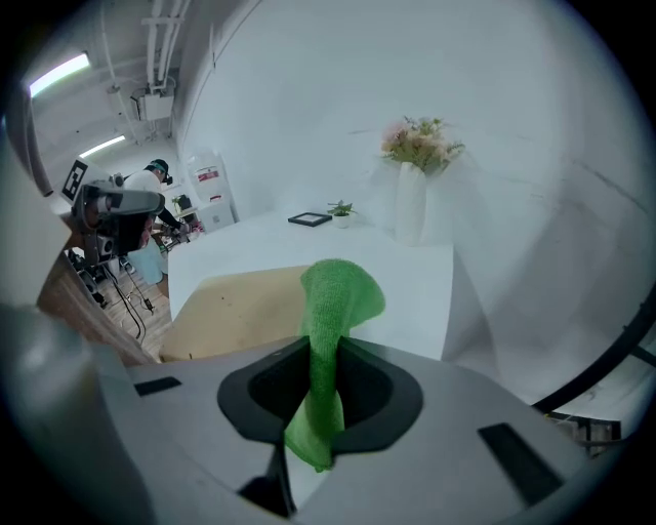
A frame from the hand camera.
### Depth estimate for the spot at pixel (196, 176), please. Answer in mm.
1001 mm

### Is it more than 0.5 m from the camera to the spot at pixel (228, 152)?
yes

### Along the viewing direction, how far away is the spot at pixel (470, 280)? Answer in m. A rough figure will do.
0.39 m

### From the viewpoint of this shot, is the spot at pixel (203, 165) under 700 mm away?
no

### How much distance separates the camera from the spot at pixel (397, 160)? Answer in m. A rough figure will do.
0.37 m

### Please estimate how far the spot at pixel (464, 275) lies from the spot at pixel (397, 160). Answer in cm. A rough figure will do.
40 cm

